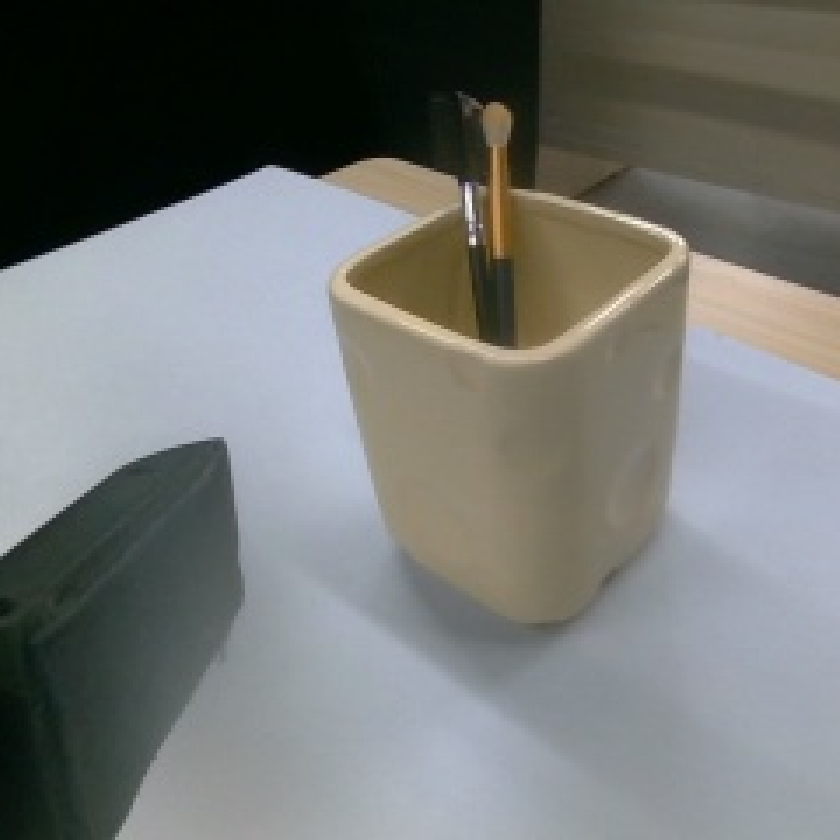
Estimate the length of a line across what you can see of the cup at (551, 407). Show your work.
Physical size ≈ 9.8 cm
Edge pixels: (351, 395), (676, 415)
Size in the image = √((676 - 351)² + (415 - 395)²) = 326 px
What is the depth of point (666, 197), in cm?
198.2
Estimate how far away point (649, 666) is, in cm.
23.4
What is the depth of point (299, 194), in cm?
53.9
